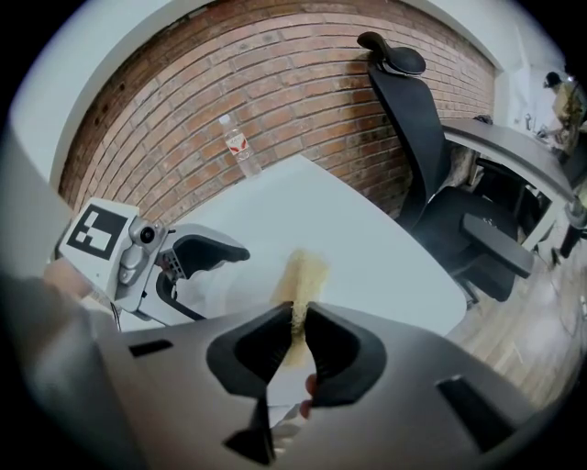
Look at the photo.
(1) Not the pixel distance, the real one: how far is the point at (301,227) from the point at (327,158)? Tell me briefly.
Solution: ~47.2 cm
(2) So how much further back is the point at (229,137) than the point at (394,312), then? Answer in a sentence.
Solution: The point at (229,137) sits 25.2 cm further back.
(3) Looking at this photo, what's the depth of the point at (327,158)? Tell me briefly.
Solution: Somewhere near 54.1 cm.
(4) If you measured from the camera, would the point at (258,219) or the point at (211,309) be closer? Answer in a sentence.
Solution: I'd say the point at (211,309).
(5) How much distance separates the camera from the point at (392,306)? Answer in a sentence.
Solution: It's roughly 10.2 cm from the lens.
